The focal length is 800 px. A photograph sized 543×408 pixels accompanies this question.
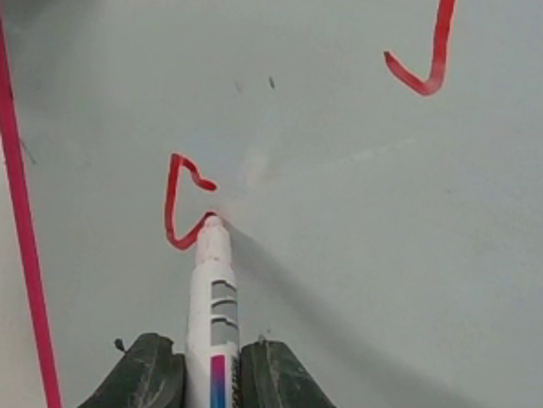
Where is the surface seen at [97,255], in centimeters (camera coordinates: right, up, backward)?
(-4.9, -1.5, -22.1)

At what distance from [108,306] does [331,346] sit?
7.0 centimetres

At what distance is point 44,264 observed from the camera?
0.233 meters

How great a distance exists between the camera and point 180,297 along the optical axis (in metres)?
0.213

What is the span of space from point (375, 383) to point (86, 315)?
9.0 cm

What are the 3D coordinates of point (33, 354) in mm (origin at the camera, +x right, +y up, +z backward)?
(-98, -62, -319)

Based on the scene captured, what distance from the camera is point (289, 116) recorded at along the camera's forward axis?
0.177 meters

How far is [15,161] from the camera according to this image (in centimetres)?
22.2

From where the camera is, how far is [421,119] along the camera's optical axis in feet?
0.536

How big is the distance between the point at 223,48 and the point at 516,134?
0.065 meters

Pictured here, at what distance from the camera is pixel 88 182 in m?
0.212

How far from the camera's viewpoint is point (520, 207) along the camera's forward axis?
0.160 metres

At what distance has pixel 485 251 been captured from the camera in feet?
0.548

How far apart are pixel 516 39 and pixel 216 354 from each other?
0.259 feet

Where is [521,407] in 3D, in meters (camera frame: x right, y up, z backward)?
(0.055, -0.045, -0.176)

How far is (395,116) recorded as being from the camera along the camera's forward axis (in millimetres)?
165
